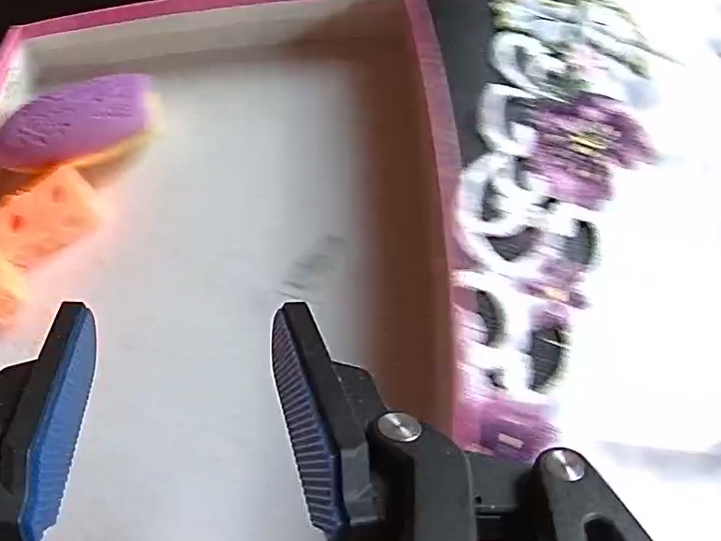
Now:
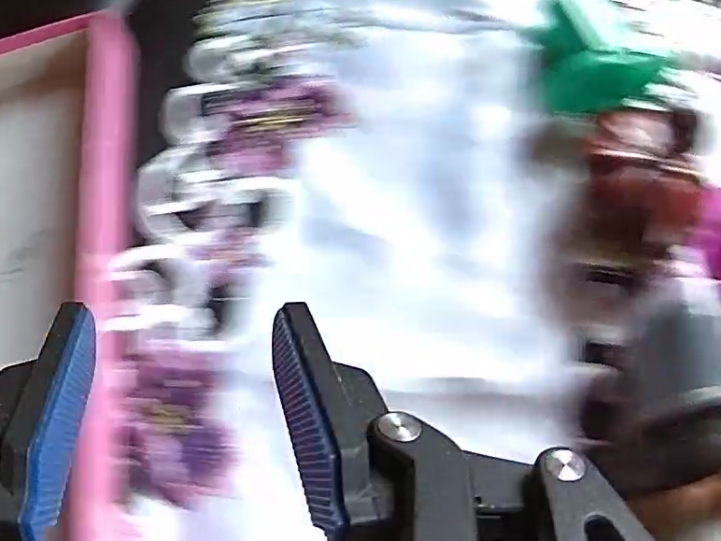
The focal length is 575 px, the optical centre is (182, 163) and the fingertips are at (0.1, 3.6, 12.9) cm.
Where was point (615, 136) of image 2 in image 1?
out of view
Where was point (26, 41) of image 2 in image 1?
out of view
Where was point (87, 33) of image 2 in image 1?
out of view
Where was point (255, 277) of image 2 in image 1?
[579, 320]
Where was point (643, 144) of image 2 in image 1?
out of view
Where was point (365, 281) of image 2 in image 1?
[670, 333]
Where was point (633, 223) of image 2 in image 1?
out of view
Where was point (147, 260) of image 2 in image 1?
[476, 289]
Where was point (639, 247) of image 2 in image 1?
out of view
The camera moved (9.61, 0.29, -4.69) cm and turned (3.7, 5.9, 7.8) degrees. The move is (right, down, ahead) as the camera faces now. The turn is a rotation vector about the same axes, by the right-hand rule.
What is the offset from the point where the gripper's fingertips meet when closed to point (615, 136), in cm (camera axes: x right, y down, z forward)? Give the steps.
In image 1: out of view, so can't triangulate
Depth by eye ≈ 17.1 cm
Right of the camera ≈ 16.3 cm
Down from the camera ≈ -1.0 cm
Offset = (right, down, depth) − fingertips = (16.3, -1.0, 17.1) − (0.1, 3.6, 12.9) = (16.2, -4.6, 4.2) cm
Between the fingers? no
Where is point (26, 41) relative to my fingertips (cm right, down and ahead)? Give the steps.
In image 1: out of view, so can't triangulate
Depth by eye ≈ 28.2 cm
Right of the camera ≈ -8.0 cm
Down from the camera ≈ -6.2 cm
Offset = (right, down, depth) − fingertips = (-8.0, -6.2, 28.2) − (0.1, 3.6, 12.9) = (-8.1, -9.8, 15.3) cm
Between the fingers? no
